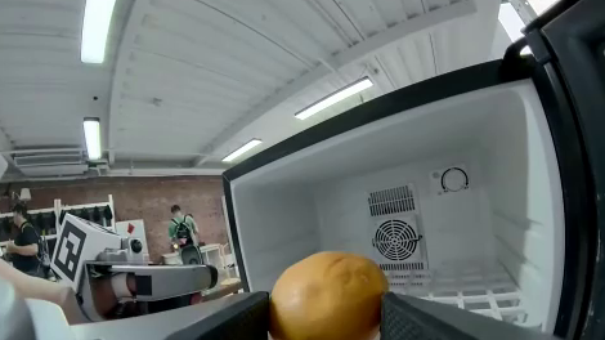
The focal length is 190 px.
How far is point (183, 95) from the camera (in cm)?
205.1
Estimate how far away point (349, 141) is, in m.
0.184
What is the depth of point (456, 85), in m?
0.123
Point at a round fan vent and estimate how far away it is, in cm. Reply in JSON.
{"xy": [398, 242], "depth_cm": 35.0}
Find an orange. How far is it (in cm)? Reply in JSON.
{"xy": [327, 311], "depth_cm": 8.4}
